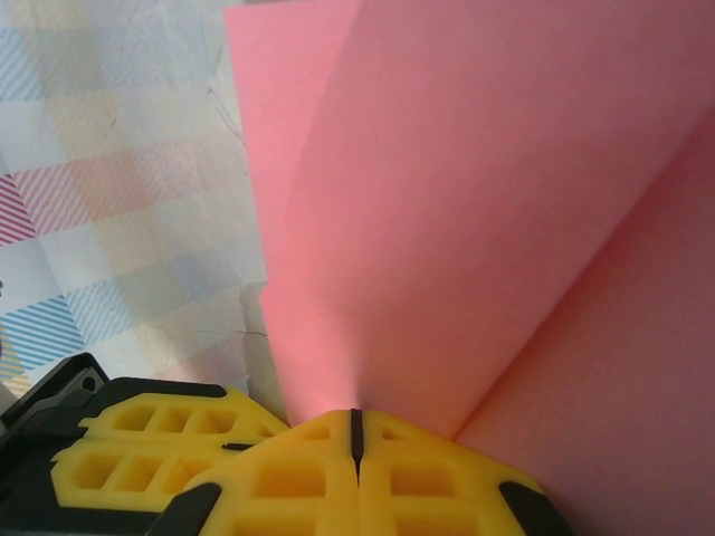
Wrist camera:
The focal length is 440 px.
z offset the spot at pixel (x=226, y=322) from the spot at pixel (x=520, y=422) (m) = 0.076
the spot at pixel (x=130, y=73) camera depth (m) = 0.125
front-most of the spot at pixel (x=220, y=173), the spot at pixel (x=344, y=461) = spot at pixel (x=344, y=461)
